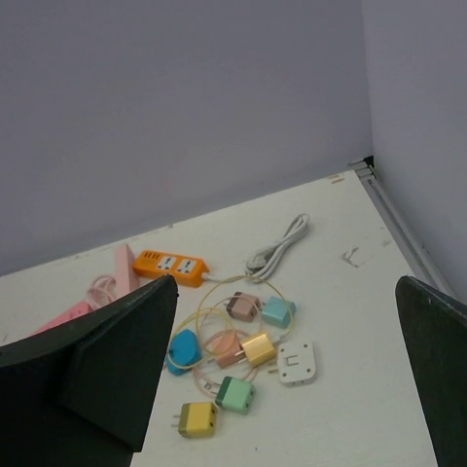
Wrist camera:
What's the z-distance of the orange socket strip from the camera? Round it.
approx. 0.75 meters

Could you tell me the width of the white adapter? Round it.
approx. 0.06 meters

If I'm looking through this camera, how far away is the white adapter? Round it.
approx. 0.57 meters

